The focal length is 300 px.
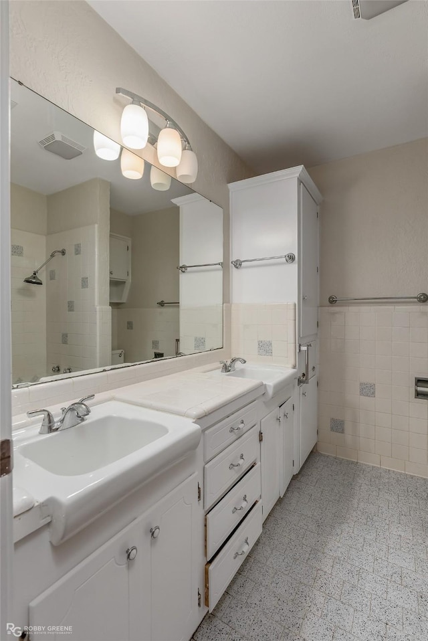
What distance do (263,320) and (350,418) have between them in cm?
118

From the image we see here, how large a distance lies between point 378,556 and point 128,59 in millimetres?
2780

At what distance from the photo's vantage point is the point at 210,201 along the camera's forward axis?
84.5 inches

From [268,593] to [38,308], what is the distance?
1544mm

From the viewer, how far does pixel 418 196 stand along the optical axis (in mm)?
2281

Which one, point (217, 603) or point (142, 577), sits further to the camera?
point (217, 603)

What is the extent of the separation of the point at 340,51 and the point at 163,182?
1.12 meters

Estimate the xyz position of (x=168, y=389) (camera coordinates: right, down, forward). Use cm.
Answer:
(-21, 33, 141)

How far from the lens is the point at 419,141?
2.28 m

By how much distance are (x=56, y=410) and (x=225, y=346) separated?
1396 millimetres

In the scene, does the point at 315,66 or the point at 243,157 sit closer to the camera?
the point at 315,66

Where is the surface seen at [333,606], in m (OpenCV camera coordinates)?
(0.50, 1.20, 1.25)

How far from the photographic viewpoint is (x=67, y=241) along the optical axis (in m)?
1.21

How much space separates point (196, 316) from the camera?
202 centimetres

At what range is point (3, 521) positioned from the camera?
0.46 meters

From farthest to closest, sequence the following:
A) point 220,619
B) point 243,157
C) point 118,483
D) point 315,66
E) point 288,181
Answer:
point 243,157 > point 288,181 > point 315,66 > point 220,619 > point 118,483

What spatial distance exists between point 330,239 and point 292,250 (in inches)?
28.0

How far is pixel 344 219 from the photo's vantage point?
8.39 feet

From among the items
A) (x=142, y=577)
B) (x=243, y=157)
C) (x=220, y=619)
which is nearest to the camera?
(x=142, y=577)

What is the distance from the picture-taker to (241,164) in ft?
8.41

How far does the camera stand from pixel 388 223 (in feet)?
7.84

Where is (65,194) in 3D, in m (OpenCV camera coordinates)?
(-0.61, -0.52, 1.22)

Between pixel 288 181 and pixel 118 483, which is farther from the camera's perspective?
pixel 288 181
